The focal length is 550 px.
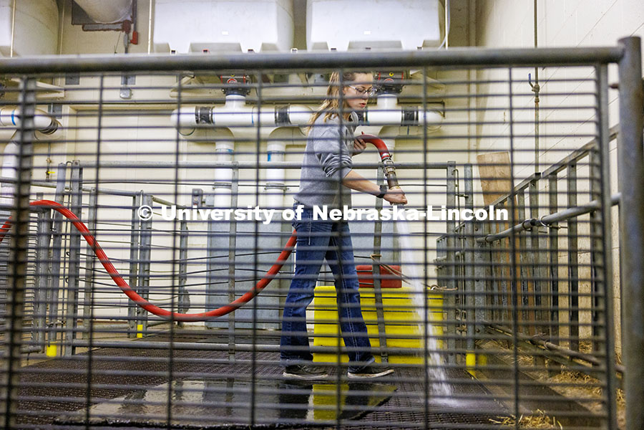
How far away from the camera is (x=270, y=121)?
5.89 m

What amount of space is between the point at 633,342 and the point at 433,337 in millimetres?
462

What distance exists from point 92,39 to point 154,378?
5.49m

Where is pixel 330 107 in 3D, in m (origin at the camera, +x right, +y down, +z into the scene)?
(0.04, -0.51, 2.62)

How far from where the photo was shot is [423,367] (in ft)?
4.17

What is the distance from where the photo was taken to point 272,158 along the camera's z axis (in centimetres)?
607

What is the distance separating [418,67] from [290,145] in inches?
206

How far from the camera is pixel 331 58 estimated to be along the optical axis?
1.36 m

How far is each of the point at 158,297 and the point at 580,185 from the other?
16.7 feet

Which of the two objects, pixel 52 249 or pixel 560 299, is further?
pixel 560 299

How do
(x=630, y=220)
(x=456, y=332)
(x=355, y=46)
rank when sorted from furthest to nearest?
(x=355, y=46)
(x=456, y=332)
(x=630, y=220)

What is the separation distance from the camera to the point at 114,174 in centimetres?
631

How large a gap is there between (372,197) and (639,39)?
489cm

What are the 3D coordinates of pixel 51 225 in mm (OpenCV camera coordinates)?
(-1872, 72, 3777)

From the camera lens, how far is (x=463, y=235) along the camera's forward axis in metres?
1.85

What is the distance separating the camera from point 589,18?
117 inches

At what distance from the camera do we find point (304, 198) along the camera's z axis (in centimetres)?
256

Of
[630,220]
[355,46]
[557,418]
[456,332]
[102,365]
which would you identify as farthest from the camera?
[355,46]

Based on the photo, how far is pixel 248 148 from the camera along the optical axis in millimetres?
6547

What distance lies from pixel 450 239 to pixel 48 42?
17.7 ft

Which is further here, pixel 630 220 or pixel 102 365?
pixel 102 365

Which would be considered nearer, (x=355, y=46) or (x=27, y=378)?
(x=27, y=378)

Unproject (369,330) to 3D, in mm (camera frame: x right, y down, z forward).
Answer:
(309, 747, 3545)
